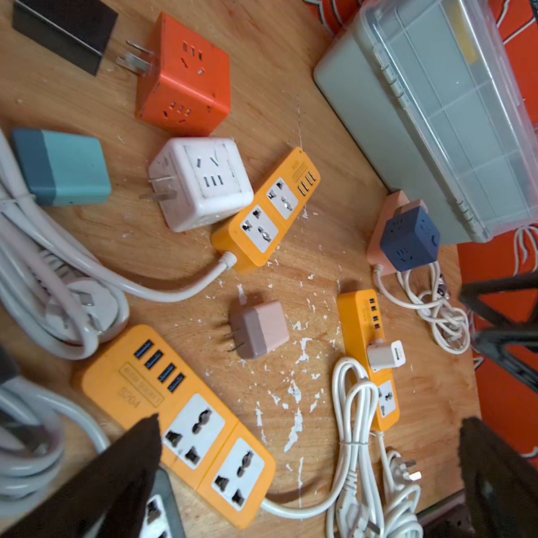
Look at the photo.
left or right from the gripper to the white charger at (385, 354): right
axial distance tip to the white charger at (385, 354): 20.2 cm
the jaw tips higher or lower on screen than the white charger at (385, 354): lower
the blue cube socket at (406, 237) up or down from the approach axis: down
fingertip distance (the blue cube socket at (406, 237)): 35.0 cm
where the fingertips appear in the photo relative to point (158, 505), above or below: above
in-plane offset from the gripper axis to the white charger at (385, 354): 9.2 cm right, 15.9 cm down
